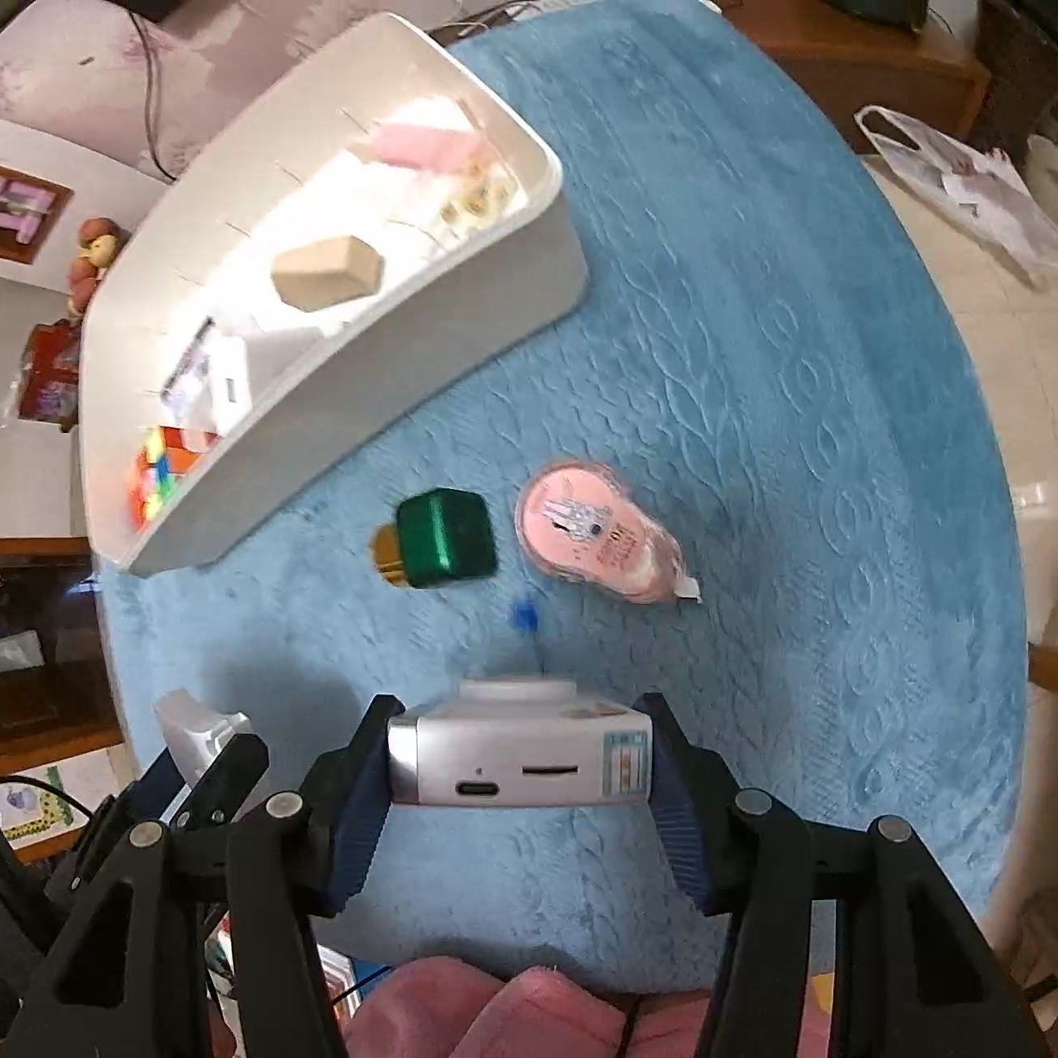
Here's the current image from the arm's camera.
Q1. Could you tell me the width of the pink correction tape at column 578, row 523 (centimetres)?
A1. 3.7 centimetres

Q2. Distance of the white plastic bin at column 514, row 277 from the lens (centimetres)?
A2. 15.7 centimetres

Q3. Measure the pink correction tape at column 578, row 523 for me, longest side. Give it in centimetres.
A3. 6.6 centimetres

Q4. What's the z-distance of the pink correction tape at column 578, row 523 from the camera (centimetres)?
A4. 18.8 centimetres

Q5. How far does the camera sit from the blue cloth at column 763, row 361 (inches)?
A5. 6.9 inches

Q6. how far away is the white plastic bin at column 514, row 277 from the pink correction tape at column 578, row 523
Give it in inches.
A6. 3.8 inches

